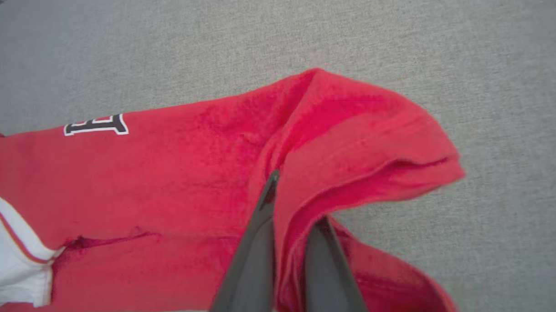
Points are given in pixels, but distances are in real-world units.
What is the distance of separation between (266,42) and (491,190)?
6.62 inches

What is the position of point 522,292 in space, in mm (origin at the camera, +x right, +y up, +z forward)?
(132, -74, 111)

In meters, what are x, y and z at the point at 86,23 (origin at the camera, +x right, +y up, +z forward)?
(-0.186, 0.129, 0.210)

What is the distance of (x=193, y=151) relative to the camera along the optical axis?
0.153m

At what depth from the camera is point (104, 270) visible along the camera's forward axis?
15.3cm

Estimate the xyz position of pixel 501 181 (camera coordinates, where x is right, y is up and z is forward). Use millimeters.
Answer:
(124, -14, 119)

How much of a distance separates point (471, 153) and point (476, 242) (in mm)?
49

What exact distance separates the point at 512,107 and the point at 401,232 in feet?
0.320

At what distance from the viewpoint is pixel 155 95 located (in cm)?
17.0

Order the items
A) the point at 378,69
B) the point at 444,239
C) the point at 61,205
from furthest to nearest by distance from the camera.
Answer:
the point at 61,205 > the point at 378,69 > the point at 444,239

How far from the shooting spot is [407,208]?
127 millimetres

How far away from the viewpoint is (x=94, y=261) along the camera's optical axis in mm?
157

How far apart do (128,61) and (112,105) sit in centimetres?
4.0

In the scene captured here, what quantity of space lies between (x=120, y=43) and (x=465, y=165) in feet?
0.887

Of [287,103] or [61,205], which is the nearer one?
[287,103]

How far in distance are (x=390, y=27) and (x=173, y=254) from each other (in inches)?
8.15

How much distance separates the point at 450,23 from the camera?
139 millimetres

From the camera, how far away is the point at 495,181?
0.393 ft

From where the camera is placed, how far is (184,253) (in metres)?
0.144

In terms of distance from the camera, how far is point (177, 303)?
0.141 metres

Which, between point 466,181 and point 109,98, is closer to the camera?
point 466,181

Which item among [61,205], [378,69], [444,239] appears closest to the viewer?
[444,239]

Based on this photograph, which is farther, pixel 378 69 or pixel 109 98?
pixel 109 98
